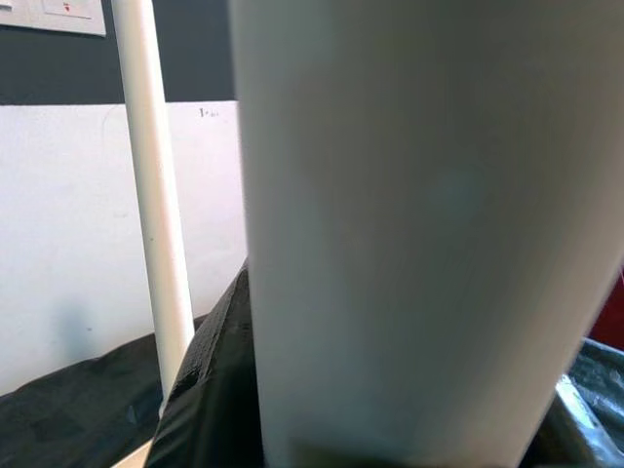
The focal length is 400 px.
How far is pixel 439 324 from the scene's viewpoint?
5.0cm

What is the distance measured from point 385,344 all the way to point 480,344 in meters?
0.012

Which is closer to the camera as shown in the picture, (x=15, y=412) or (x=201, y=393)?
(x=201, y=393)

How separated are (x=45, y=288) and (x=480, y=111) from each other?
2.034 feet

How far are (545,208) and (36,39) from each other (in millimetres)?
633

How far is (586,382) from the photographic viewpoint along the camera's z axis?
1.813 feet

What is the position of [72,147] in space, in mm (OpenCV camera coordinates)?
(-326, -119, 515)

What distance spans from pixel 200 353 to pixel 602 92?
66mm

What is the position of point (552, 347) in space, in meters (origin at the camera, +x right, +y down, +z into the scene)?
(0.033, 0.015, 0.055)

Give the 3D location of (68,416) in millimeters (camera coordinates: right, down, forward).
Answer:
(-309, 222, 482)

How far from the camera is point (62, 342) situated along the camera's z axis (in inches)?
21.31

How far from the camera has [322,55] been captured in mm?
42

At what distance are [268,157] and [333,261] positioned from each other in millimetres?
15

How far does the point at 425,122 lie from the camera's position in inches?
1.60

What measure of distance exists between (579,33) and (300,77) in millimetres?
28

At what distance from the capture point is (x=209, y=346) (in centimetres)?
6.7

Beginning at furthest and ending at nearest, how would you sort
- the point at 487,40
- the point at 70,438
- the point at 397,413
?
the point at 70,438 → the point at 397,413 → the point at 487,40

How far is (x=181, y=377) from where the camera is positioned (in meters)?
0.065

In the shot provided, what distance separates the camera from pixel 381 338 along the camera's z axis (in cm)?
5.1

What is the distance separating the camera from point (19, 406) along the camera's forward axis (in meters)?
0.481

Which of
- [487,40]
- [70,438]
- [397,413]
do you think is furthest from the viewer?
[70,438]

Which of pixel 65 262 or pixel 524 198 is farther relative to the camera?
pixel 65 262
